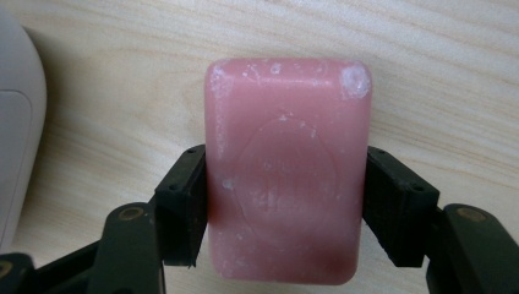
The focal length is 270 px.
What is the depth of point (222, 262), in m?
0.086
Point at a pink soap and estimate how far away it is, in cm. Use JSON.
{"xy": [288, 170], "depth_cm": 7.8}
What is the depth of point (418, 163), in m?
0.112
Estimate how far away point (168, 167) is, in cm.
12.0
